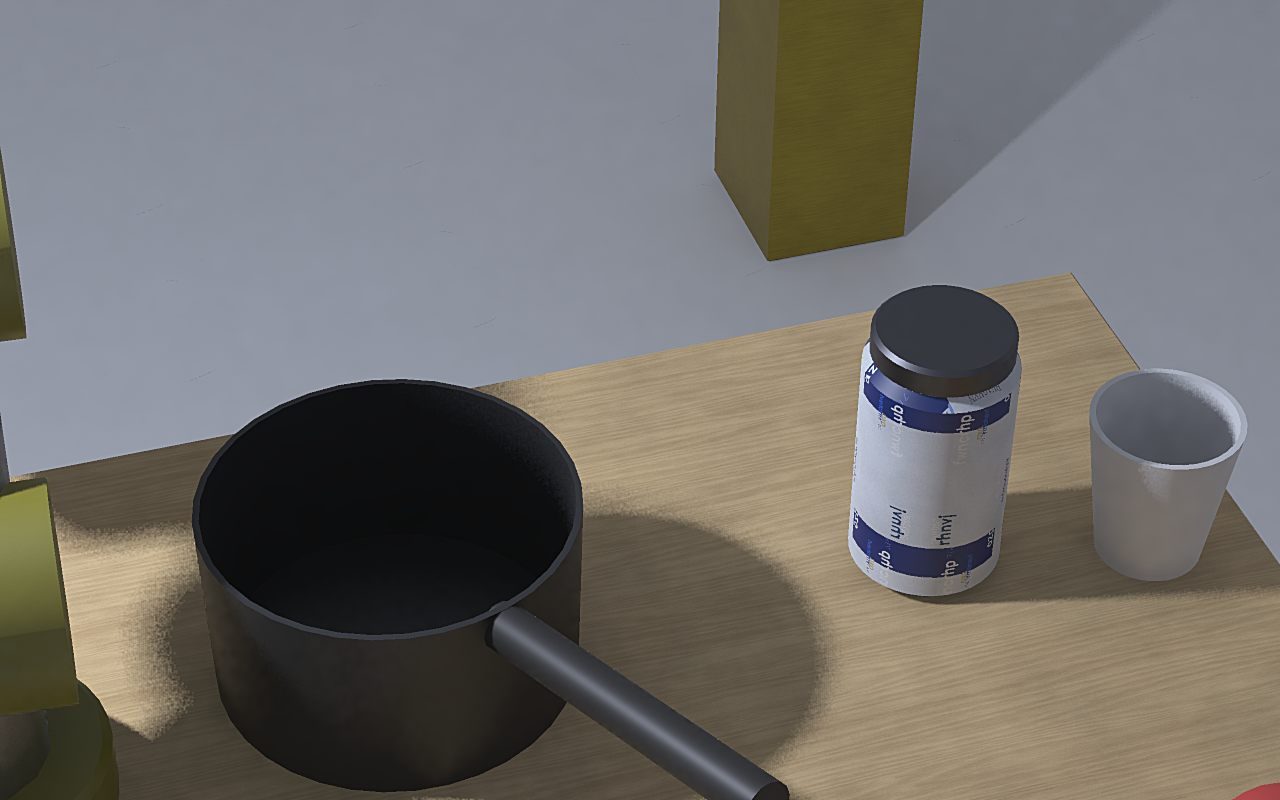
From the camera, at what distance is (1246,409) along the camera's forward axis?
2591 millimetres

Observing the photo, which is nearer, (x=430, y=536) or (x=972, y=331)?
(x=972, y=331)

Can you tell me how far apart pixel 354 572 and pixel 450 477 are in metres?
0.064

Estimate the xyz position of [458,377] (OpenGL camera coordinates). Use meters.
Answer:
(-0.166, 0.021, -2.616)

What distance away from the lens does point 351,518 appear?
1355 mm

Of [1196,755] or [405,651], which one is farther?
[1196,755]

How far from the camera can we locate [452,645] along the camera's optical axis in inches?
47.00

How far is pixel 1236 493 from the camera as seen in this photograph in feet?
8.213

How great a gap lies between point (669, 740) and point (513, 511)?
244 mm

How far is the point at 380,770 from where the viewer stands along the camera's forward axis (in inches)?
48.66

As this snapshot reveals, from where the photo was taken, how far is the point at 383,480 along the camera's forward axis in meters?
1.346

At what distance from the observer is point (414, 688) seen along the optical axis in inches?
47.40

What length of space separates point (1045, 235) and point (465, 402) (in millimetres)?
1564

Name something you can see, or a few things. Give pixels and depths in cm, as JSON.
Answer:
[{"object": "cup", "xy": [1153, 498], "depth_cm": 131.0}]

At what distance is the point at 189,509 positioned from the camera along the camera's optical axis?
1.385 metres

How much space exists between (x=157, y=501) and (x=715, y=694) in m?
0.297

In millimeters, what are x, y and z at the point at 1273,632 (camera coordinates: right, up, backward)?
(293, -108, -1327)
